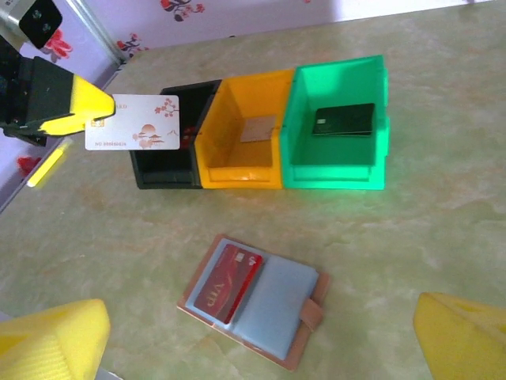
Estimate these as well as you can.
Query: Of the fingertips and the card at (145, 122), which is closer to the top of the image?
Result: The card at (145, 122) is closer to the top edge than the fingertips.
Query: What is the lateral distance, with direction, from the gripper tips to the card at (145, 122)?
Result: From here, 10.8 centimetres to the left.
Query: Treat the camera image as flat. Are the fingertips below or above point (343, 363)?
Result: The fingertips appear above point (343, 363) in the camera image.
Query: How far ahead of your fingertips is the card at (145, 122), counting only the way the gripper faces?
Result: Still 22.6 centimetres.
